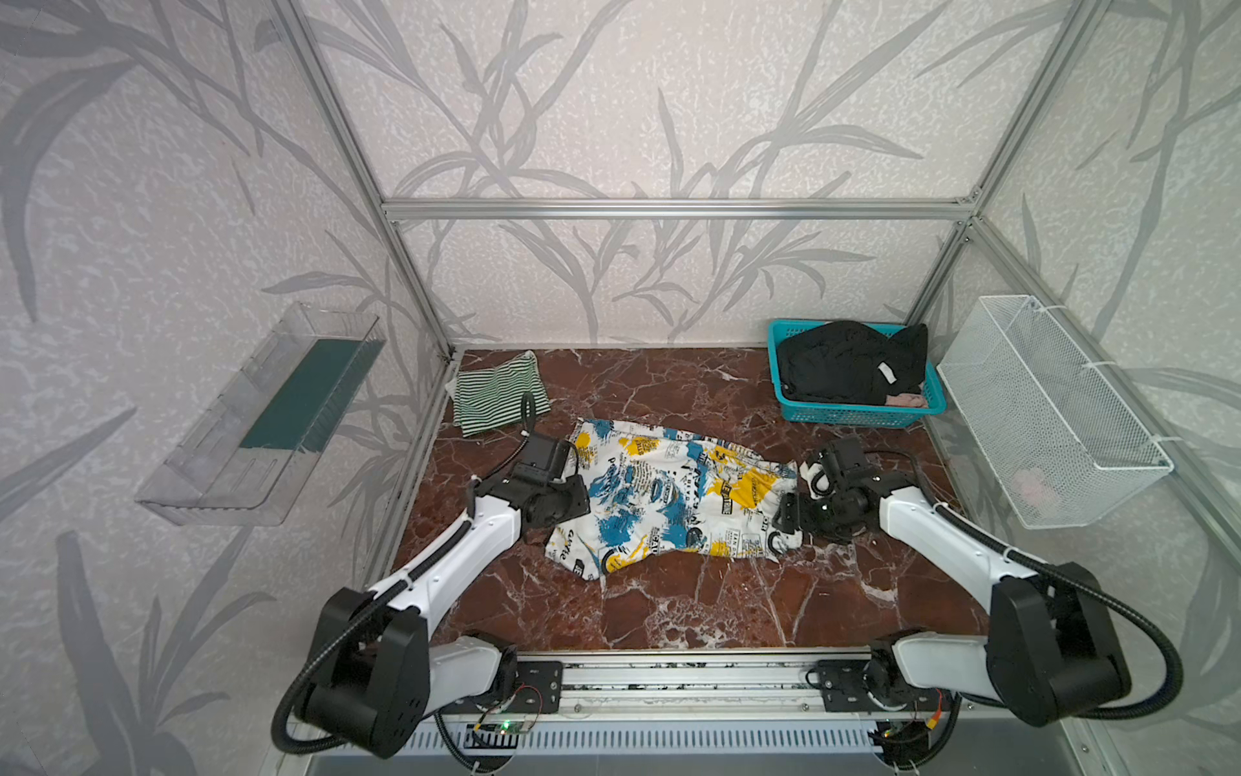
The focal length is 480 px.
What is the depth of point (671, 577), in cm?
87.0
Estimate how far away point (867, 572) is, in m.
0.88
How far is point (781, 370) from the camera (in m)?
1.05
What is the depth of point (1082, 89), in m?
0.75
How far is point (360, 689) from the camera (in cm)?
41.9
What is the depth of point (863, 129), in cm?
87.5
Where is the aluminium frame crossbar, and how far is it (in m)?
(394, 208), 0.957 m
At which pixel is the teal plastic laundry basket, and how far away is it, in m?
(905, 410), 1.027 m
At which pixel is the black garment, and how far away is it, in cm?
(848, 363), 106.6 cm
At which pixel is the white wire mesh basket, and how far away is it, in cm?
(1073, 449), 62.5 cm
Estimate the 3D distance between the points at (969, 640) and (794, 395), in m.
0.54
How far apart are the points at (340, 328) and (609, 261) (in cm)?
55.4
